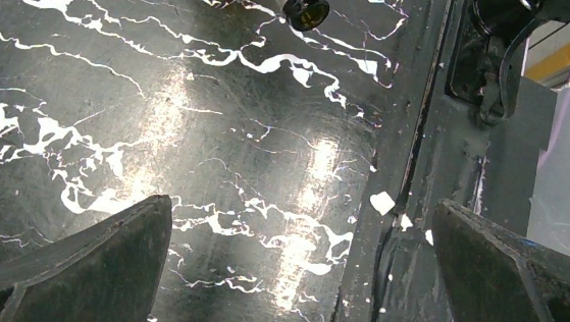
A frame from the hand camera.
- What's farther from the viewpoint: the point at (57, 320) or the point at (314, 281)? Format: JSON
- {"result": "point at (314, 281)"}
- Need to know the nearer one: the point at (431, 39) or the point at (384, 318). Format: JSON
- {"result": "point at (384, 318)"}
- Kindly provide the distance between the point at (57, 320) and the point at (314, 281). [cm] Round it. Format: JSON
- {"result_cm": 27}
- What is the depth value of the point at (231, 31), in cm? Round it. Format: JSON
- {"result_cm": 37}
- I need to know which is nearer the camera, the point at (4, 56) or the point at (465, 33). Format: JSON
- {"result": "point at (4, 56)"}
